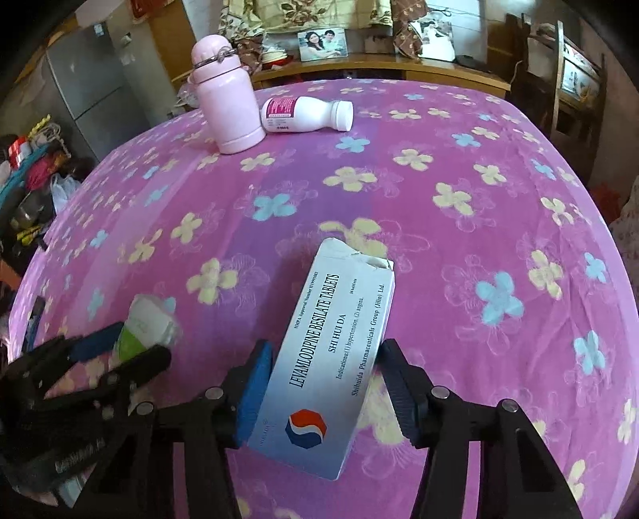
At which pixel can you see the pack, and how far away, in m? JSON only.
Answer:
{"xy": [147, 319], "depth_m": 0.136}

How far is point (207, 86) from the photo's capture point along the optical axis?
0.187 metres

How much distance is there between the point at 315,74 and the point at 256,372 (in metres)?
1.377

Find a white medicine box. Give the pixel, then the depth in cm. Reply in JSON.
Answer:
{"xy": [331, 351], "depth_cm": 10.8}

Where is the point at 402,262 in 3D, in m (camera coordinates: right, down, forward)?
(0.051, -0.013, 0.150)

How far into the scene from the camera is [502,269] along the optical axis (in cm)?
13.5

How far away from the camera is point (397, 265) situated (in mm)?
150

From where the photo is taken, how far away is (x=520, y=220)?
0.502 ft

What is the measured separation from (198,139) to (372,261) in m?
0.409

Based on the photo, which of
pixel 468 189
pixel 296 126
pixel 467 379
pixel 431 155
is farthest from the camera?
pixel 296 126

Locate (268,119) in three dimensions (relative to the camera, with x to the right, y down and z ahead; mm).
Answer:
(-66, -202, 249)

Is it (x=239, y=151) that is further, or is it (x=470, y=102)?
(x=470, y=102)

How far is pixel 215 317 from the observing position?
15.1 centimetres

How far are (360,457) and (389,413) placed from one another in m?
0.027

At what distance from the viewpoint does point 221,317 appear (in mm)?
150

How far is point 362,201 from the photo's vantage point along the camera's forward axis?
7.27 inches

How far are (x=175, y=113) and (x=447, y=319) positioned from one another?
7.327ft

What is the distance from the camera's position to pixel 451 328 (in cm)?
12.3
